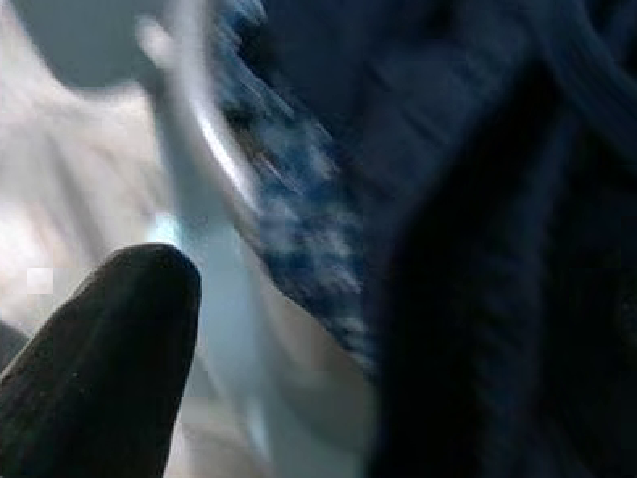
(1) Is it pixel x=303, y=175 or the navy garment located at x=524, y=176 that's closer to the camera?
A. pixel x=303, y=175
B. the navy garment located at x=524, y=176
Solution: B
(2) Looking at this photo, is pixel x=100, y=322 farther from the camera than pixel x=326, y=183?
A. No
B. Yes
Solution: A
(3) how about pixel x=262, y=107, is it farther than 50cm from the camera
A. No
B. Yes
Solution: A
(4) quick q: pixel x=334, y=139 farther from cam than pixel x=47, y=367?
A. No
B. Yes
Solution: B
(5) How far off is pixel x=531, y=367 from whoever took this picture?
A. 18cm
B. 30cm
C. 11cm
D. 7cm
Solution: C
